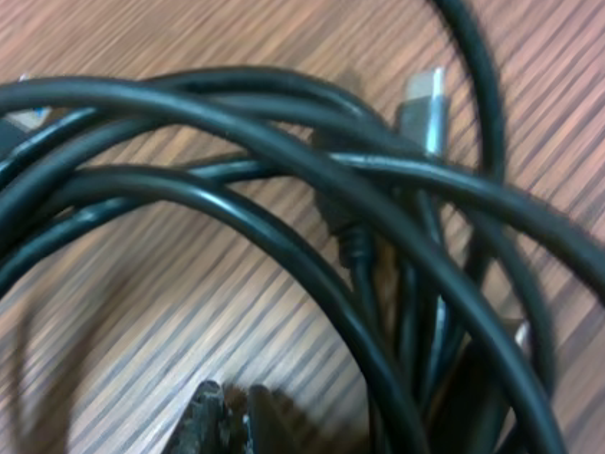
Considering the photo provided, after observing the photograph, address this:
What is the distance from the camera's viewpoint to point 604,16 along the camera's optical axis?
137 millimetres

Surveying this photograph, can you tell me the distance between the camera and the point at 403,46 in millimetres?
139

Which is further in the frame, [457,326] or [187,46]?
[187,46]

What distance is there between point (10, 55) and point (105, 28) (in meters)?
0.04

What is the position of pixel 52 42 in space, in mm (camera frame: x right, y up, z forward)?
(-87, 64, 153)

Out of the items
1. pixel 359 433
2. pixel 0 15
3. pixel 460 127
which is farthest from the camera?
pixel 0 15

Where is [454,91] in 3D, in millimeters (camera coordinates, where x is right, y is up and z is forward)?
(41, 37, 133)

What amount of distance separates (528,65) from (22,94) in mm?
123

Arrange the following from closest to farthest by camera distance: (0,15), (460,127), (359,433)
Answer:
(359,433) → (460,127) → (0,15)

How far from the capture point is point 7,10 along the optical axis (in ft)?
0.53

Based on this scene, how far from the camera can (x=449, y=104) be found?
0.13 metres

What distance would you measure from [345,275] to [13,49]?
0.14 m

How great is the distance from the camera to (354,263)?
0.11 metres

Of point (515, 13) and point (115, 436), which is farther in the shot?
point (515, 13)

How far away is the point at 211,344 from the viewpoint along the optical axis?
0.354 feet

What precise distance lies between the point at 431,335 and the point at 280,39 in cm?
9.7

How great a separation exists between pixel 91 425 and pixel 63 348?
0.02 meters

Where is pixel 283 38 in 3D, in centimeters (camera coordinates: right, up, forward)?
(-0.6, 5.8, 14.4)

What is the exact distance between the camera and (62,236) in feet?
0.28

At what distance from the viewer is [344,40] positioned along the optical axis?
0.464ft

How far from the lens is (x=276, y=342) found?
0.11 m

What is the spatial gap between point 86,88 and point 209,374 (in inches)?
2.66
